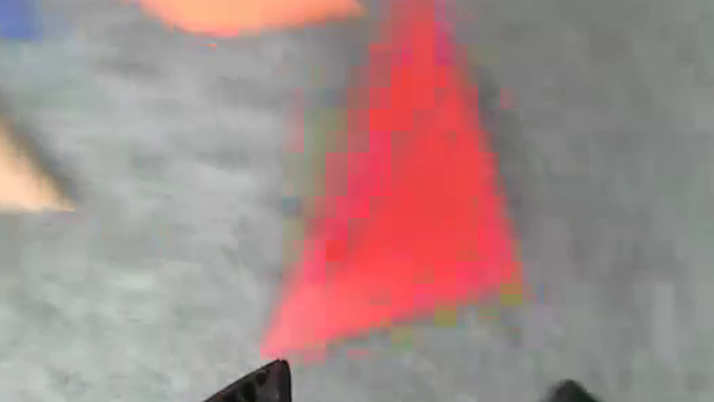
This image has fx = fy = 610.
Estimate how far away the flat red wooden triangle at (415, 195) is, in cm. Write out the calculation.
Actual size ≈ 4.8 cm
Opposite edges: (326, 166), (510, 227)
Size in the image = √((510 − 326)² + (227 − 166)²) = 194 px
Depth = focal length × actual size / size in the image = 610 × 4.8 / 194 = 15.1 cm
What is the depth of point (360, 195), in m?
0.152
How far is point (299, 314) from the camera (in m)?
0.161
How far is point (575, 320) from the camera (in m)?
0.159
